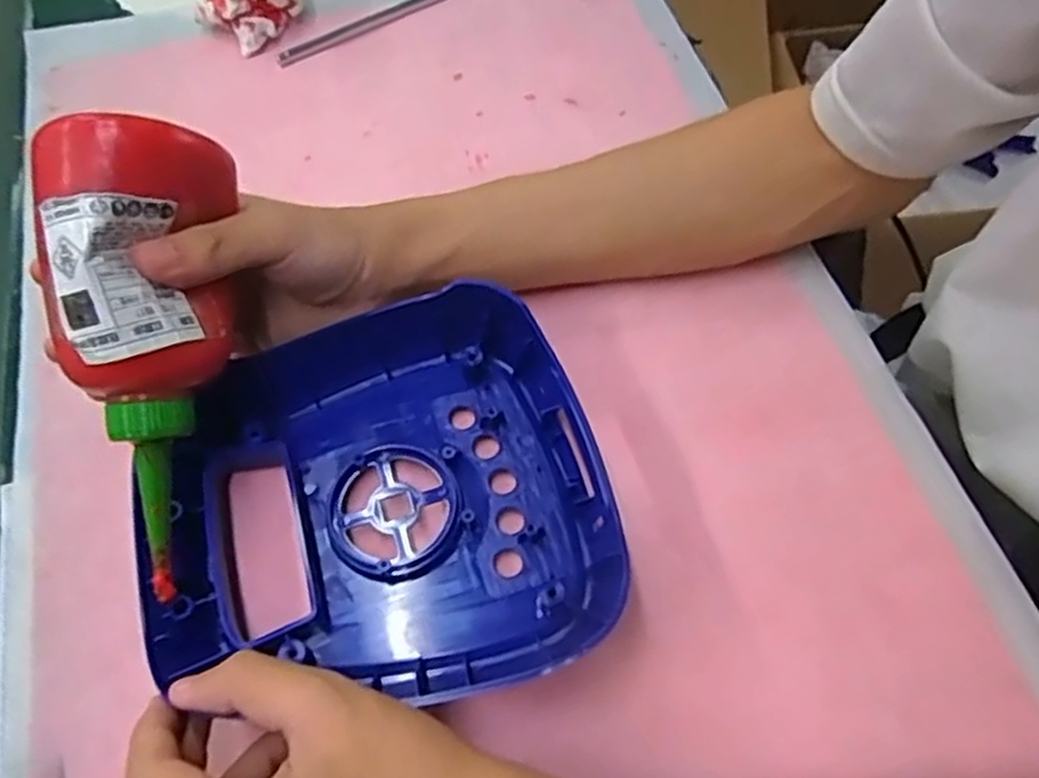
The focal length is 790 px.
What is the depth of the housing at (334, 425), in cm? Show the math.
Endpoints: (132, 503), (616, 503)
Actual size ~ 20.0 cm
Size in the image = 616 - 132 = 484 px
Depth = focal length * actual size / size in the image = 790 * 20.0 / 484 = 32.6 cm
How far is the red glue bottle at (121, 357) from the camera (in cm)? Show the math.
Endpoints: (158, 120), (158, 601)
Actual size ~ 17.3 cm
Size in the image = 601 - 120 = 481 px
Depth = focal length * actual size / size in the image = 790 * 17.3 / 481 = 28.4 cm
